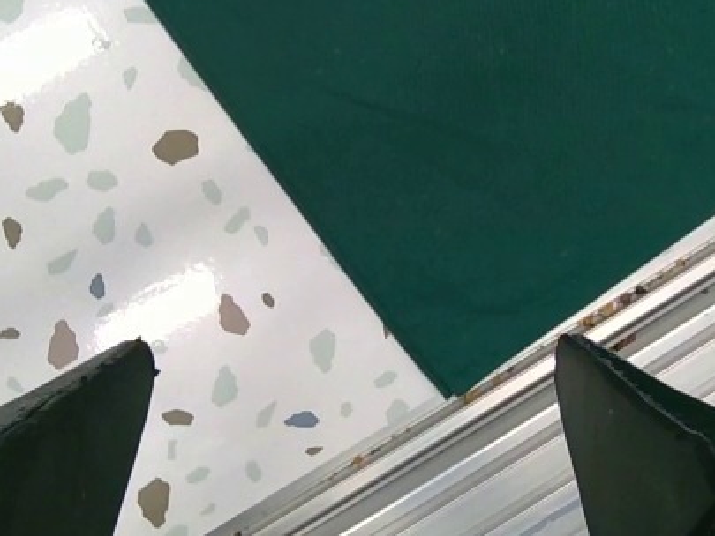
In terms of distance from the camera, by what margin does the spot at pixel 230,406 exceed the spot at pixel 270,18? 4.9 cm
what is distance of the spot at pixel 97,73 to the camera 27.9 cm
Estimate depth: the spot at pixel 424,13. 28.8 cm
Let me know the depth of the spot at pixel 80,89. 28.0 cm
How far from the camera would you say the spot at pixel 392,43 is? 29.1 cm
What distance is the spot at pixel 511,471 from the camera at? 36.2 cm
